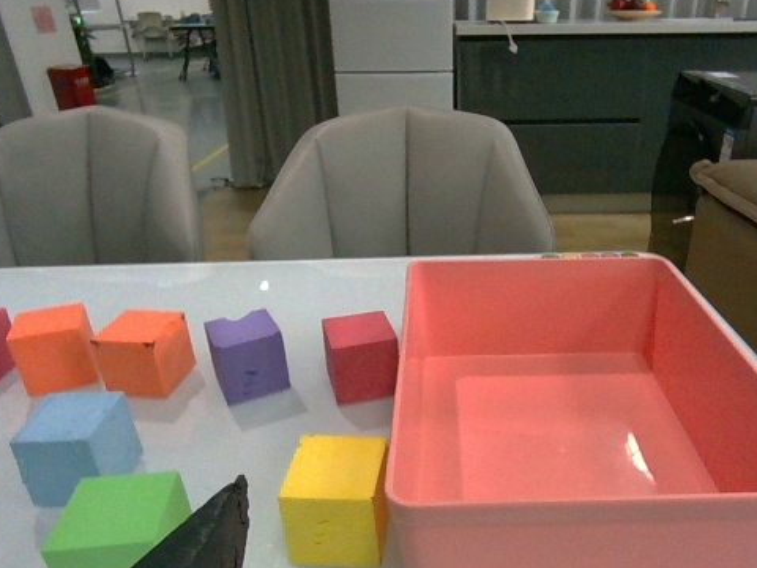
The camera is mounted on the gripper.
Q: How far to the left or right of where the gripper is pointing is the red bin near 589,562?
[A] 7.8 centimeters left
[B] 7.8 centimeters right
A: [B]
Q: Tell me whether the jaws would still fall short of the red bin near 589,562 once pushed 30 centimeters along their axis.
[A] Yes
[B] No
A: [B]
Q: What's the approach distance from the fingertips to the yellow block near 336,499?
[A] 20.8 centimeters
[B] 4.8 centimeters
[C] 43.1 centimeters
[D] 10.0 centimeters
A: [A]
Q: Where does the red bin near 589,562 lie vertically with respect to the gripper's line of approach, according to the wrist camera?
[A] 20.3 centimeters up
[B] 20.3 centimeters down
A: [B]
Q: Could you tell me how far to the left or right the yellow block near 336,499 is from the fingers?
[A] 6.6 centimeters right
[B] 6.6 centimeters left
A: [B]
